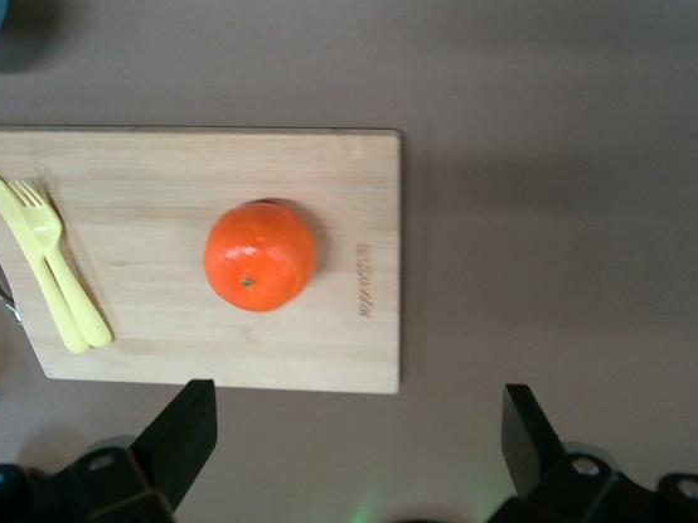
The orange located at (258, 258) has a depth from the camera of 32 centimetres.
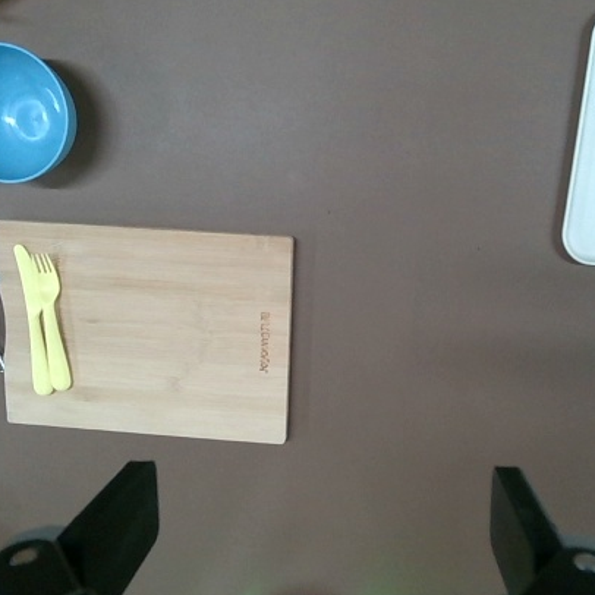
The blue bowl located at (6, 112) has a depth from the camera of 59 centimetres.
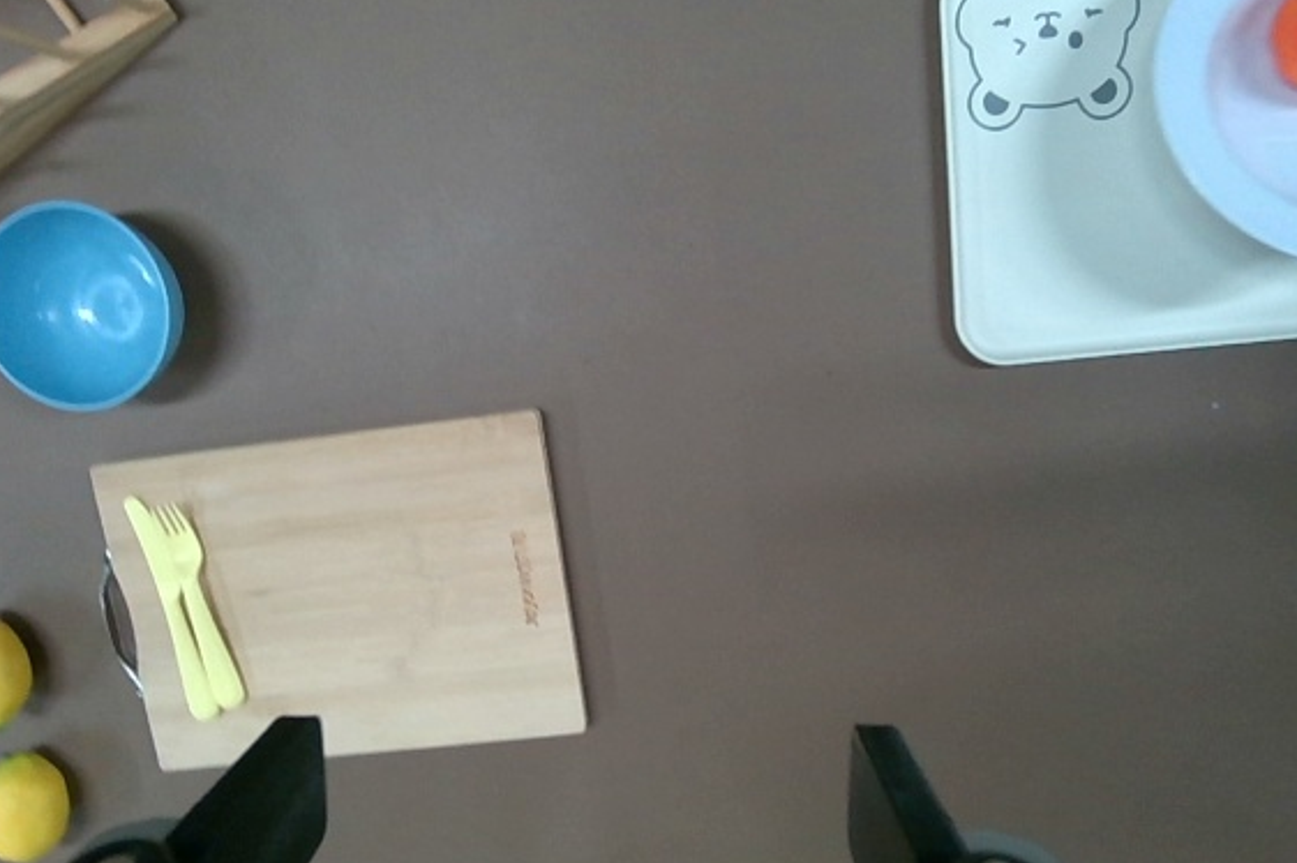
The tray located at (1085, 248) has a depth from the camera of 59 centimetres.
